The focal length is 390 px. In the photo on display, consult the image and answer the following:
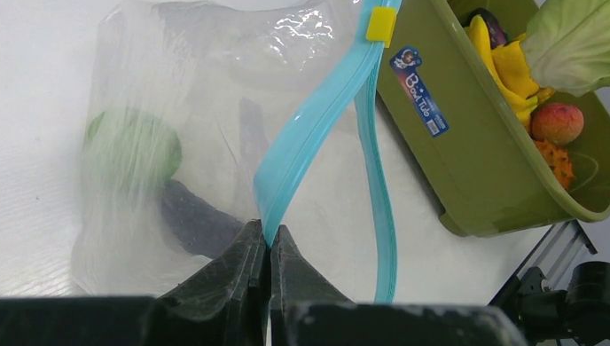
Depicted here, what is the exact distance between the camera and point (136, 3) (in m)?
0.429

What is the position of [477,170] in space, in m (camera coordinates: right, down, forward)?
(0.186, -0.002, 0.428)

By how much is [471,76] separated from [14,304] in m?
0.427

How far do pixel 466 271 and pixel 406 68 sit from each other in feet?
0.859

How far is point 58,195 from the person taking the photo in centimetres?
31.1

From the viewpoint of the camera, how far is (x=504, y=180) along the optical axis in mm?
409

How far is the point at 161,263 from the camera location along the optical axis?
0.291 meters

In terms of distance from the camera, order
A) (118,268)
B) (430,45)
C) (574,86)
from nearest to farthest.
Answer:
(118,268), (574,86), (430,45)

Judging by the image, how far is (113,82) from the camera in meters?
0.355

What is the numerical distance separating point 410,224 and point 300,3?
0.363m

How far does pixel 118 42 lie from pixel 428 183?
0.403 metres

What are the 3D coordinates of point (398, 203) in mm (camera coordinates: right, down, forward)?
(114, 38, 479)

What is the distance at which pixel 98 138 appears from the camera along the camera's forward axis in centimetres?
32.4

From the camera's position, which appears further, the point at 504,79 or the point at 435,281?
the point at 504,79

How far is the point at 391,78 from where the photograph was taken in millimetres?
475

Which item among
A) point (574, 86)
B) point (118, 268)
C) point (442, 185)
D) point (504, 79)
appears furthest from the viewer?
point (504, 79)

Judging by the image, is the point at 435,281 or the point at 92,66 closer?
the point at 92,66

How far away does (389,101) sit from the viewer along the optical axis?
1.606 ft

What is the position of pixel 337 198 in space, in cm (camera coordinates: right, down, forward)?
(3.7, 3.0, 45.7)

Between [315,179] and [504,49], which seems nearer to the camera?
[315,179]

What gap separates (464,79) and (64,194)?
0.395 meters

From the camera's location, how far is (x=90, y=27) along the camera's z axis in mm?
394

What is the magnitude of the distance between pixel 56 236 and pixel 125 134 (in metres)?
0.100
